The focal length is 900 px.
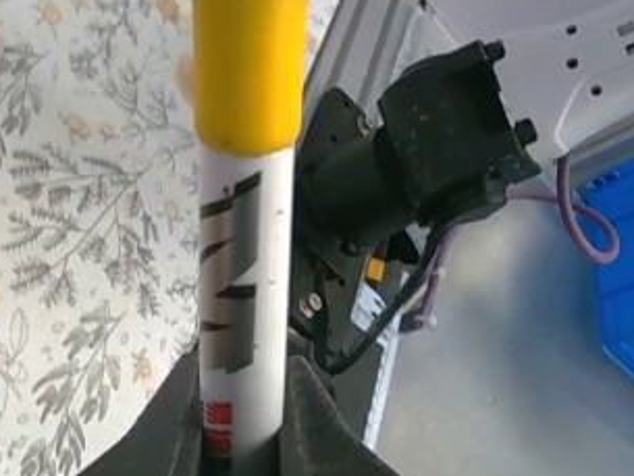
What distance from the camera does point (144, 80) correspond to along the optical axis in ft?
1.665

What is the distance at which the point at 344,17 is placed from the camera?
0.702 m

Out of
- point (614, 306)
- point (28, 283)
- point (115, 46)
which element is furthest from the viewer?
point (614, 306)

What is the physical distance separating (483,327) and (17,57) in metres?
0.392

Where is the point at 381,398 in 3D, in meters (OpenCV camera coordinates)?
(0.038, 0.098, 0.550)

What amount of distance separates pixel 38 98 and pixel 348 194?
18.8cm

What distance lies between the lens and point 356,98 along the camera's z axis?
2.193 feet

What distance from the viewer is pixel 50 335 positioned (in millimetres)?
399

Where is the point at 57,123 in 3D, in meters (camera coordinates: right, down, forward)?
(-0.133, -0.058, 0.449)

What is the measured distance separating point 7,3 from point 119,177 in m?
0.107

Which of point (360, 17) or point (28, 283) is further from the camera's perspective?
point (360, 17)

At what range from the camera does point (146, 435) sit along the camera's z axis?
101 mm

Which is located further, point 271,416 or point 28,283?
point 28,283

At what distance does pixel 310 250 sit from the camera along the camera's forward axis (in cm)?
54.0

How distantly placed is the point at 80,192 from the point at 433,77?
0.641ft

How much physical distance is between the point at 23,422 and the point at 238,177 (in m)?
0.316

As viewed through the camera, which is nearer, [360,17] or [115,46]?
[115,46]

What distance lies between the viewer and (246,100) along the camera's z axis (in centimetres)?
8.6

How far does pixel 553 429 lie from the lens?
0.698 meters

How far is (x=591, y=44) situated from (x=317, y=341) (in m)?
0.217

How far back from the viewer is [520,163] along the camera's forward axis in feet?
1.543

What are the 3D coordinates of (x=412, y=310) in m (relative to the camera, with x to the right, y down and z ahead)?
(0.063, 0.049, 0.608)

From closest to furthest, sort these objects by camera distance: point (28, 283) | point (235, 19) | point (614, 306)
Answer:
point (235, 19), point (28, 283), point (614, 306)
